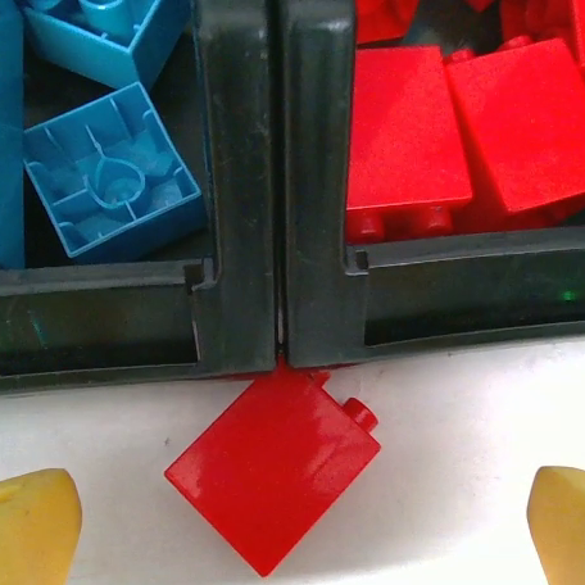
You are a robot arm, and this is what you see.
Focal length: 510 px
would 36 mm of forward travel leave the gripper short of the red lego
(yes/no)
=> No.
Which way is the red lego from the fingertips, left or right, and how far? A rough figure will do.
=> Estimate: 6 mm left.
